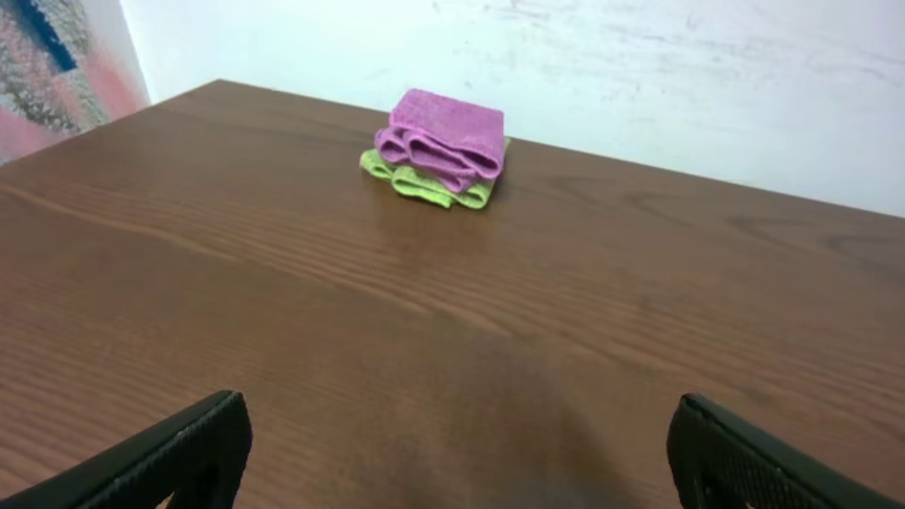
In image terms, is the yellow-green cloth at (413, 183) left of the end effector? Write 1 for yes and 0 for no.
1
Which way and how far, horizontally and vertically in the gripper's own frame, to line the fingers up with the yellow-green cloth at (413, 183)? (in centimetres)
left: 4 cm / down: 6 cm
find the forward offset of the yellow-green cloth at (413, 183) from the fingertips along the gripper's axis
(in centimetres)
36 cm
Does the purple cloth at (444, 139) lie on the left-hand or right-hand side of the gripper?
left
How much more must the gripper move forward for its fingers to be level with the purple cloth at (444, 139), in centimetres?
35 cm
